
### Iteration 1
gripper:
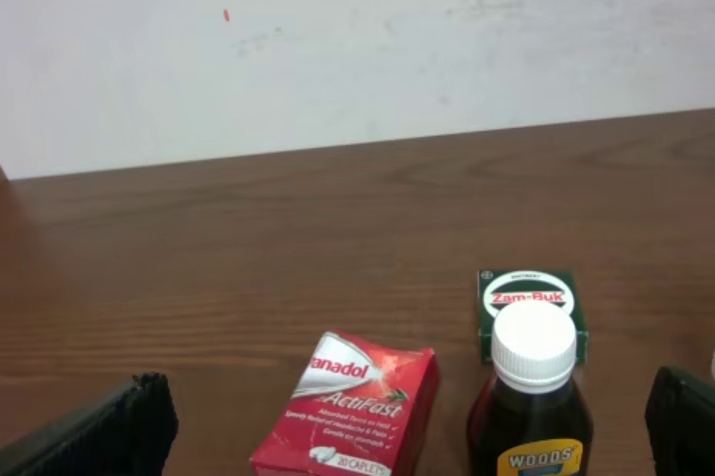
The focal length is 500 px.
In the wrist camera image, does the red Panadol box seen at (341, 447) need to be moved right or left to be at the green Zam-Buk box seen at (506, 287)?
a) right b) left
a)
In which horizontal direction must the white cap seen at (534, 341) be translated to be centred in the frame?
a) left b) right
a)

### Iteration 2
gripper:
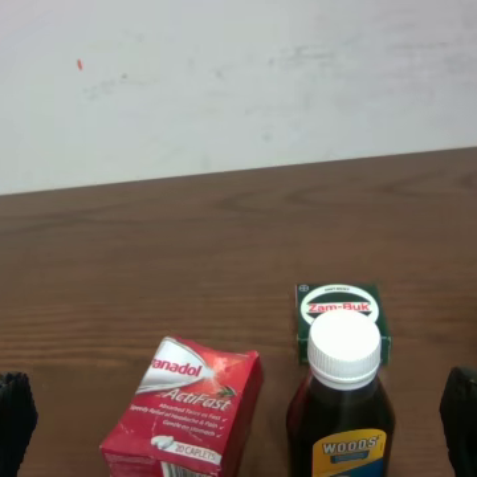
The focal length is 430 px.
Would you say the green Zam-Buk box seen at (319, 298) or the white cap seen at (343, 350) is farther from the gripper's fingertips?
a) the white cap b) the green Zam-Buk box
b)
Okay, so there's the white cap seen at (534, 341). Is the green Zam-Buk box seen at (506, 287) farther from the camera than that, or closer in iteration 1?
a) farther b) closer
a)
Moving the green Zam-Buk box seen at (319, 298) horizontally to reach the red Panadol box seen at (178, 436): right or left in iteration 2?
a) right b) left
b)
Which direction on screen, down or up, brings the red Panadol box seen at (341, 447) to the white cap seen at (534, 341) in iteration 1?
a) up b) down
a)
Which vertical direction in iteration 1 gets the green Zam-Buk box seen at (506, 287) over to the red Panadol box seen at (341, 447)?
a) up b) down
b)
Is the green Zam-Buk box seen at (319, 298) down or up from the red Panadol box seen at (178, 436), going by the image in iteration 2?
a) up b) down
a)
